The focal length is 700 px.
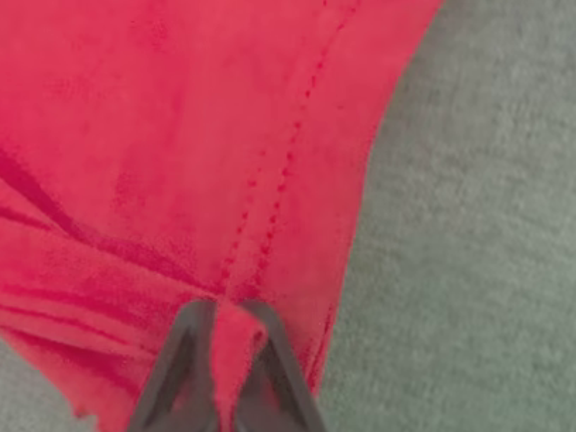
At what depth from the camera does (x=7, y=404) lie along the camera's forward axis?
134 millimetres

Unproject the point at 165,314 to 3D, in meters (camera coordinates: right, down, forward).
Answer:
(-0.022, 0.017, 0.123)

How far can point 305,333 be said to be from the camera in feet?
0.391

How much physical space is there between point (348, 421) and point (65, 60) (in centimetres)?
8.5

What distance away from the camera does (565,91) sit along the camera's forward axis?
123mm

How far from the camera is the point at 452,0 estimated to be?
0.414 ft

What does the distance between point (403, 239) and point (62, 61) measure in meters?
0.073

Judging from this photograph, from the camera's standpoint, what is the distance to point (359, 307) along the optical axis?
124 millimetres

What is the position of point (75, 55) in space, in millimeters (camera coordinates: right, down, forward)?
(-41, -31, 132)

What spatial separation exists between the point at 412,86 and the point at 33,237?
0.075 meters

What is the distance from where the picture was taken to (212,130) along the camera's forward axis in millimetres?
124

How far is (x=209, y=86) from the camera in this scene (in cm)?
12.5

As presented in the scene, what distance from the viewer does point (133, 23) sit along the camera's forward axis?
131 mm

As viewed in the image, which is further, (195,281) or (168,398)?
(195,281)

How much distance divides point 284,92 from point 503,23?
0.131 ft

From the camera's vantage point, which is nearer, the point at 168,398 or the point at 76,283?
the point at 168,398

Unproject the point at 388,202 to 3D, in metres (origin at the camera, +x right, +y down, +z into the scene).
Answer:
(0.017, -0.002, 0.124)

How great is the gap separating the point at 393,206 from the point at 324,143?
0.017m

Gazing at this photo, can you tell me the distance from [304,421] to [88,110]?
7.8cm

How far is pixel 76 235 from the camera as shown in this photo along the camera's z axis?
0.129 metres
